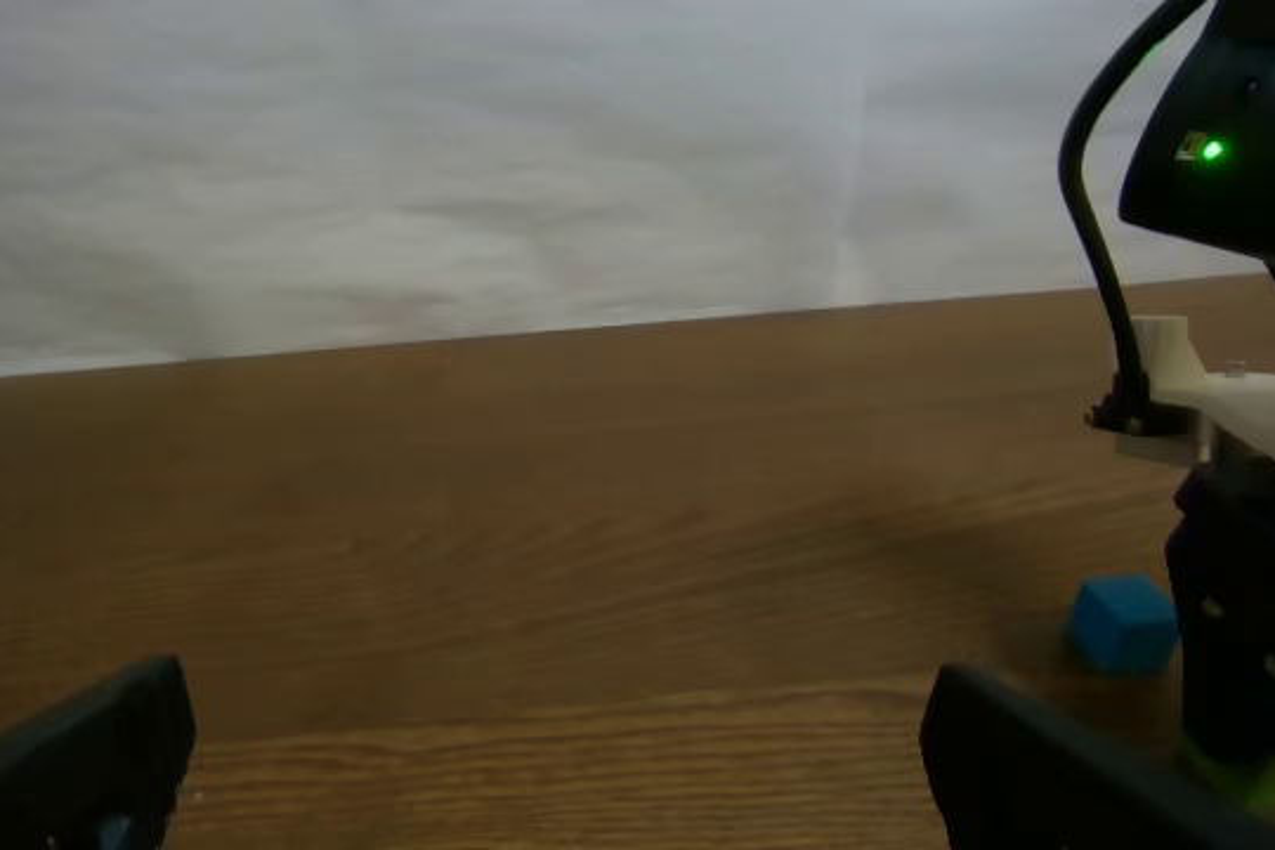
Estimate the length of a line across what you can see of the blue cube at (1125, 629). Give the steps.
True size ≈ 3.7 cm
Endpoints: (1125, 577), (1125, 671)
Size in pixels = 671 - 577 = 94 px
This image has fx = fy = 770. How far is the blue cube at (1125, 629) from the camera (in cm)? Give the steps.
Depth = focal length * true size / size in pixels = 770 * 3.7 / 94 = 30.3 cm
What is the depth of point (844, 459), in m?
0.449
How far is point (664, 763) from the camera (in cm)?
28.1
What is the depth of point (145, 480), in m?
0.465
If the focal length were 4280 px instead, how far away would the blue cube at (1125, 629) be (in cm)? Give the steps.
Depth = focal length * true size / size in pixels = 4280 * 3.7 / 94 = 168.5 cm
